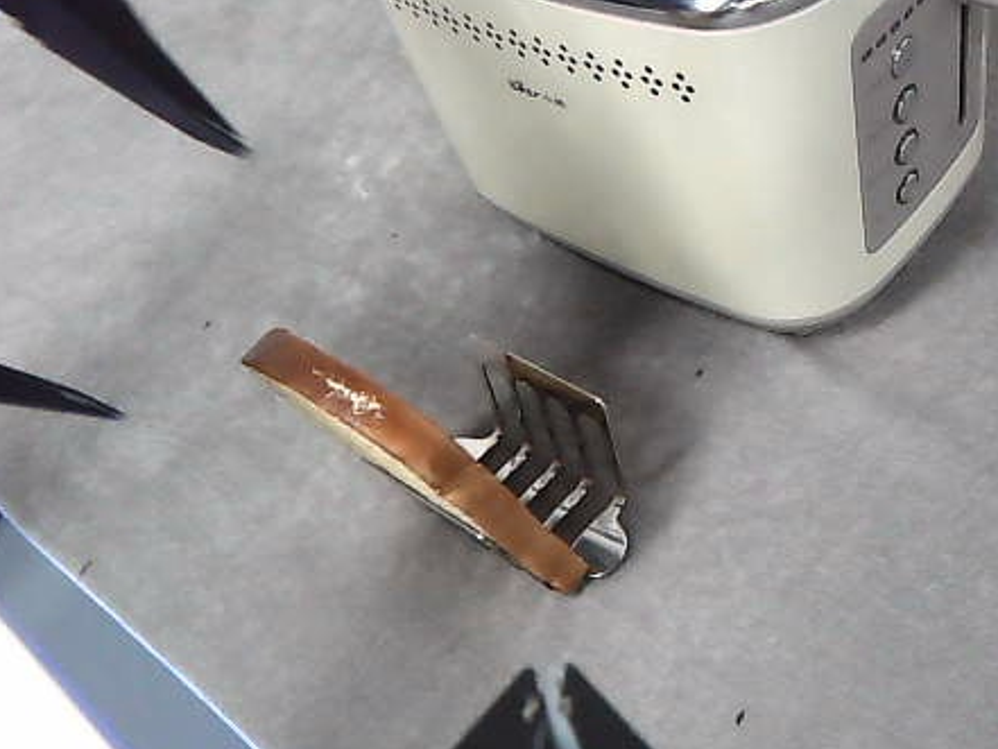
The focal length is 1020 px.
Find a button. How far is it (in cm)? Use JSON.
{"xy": [901, 57], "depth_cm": 35.5}
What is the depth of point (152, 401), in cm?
57.3
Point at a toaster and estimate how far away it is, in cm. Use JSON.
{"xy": [745, 132], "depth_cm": 35.5}
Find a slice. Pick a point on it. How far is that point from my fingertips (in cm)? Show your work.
Where the fingertips would meet: pixel (558, 741), depth ≈ 12.3 cm
Slice: pixel (379, 422), depth ≈ 32.5 cm
Forward = object depth - fingertip depth = 32.5 - 12.3 = 20.2 cm
Right of the fingertips ≈ -5.5 cm
Down from the fingertips ≈ -5.4 cm
Total distance = √(forward² + right² + down²) = √(20.2² + (-5.5)² + (-5.4)²) = 21.6 cm
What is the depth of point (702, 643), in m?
0.406
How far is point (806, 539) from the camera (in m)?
0.414
